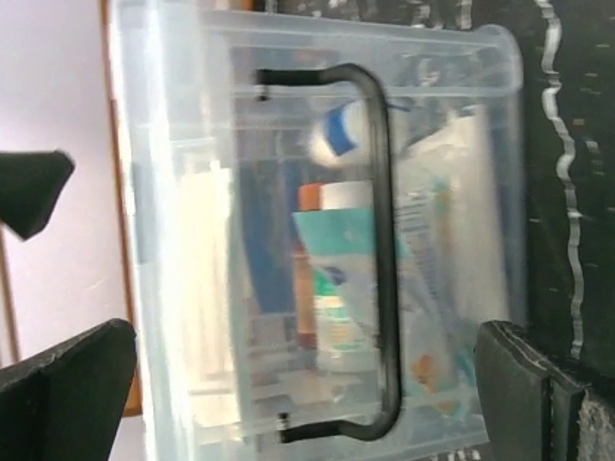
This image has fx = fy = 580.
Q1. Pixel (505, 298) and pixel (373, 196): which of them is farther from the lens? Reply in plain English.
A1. Pixel (505, 298) lies farther out.

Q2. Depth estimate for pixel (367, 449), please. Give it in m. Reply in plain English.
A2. 0.180 meters from the camera.

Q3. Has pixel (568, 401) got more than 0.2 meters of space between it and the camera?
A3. No.

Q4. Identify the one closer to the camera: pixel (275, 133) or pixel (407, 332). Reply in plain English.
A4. Pixel (275, 133) is closest.

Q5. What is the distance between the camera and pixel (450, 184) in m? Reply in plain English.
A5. Around 0.218 meters.

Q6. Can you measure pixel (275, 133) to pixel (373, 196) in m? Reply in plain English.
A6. It comes to 0.040 meters.

